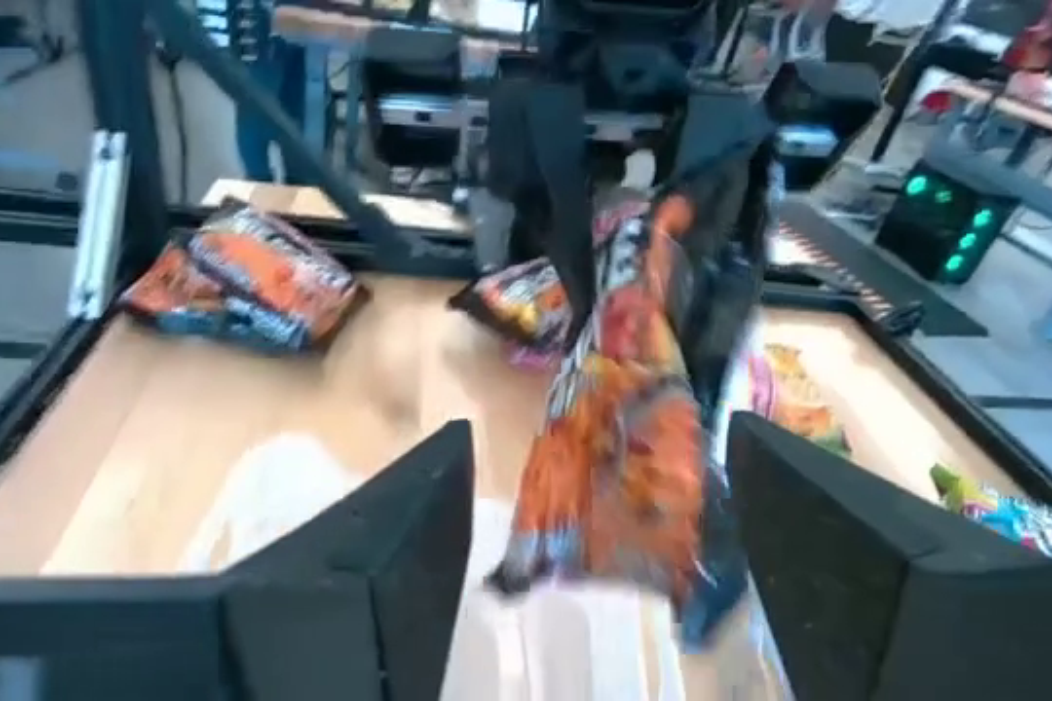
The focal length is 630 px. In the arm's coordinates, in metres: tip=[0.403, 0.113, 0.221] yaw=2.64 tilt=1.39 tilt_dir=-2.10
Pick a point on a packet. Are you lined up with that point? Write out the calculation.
Packet: pixel (624, 421)
Where the gripper would land if lowered vertically: (558, 574)
Offset right in the picture ~ 0.012 m
Offset up in the picture ~ 0.026 m
Picture right, in the arm's axes = (cos(yaw), sin(yaw)) = (cos(2.64), sin(2.64)) = (-0.877, 0.481)
Picture up, in the arm's axes = (-sin(yaw), cos(yaw)) = (-0.481, -0.877)
Move = offset right * picture right + offset up * picture up = 0.012 * (-0.877, 0.481) + 0.026 * (-0.481, -0.877) = (-0.023, -0.017) m
Target = tip + move = (0.403, 0.113) + (-0.023, -0.017) = (0.380, 0.096) m
Length of the move = sqrt((-0.023)**2 + (-0.017)**2) = 0.029 m
Lined up (within 0.02 m)? 0.029 >= 0.02, so no
